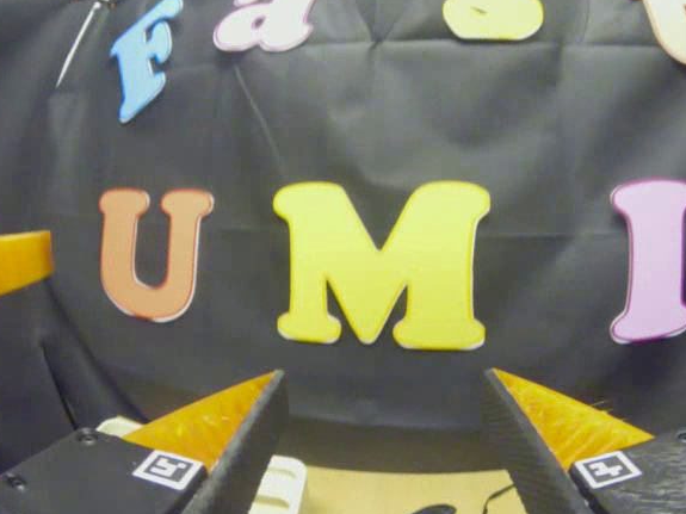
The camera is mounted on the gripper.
The camera is separated from the spot at x=504, y=103 by 567 mm.
The range from the camera to the spot at x=129, y=327 is 751 mm.
The camera is separated from the spot at x=447, y=154 by 592 mm.
The distance from the camera to the spot at x=625, y=361 comes out to 509 mm.
The depth of the spot at x=379, y=316 is 626 mm.
The distance from the camera to the spot at x=277, y=288 is 672 mm.
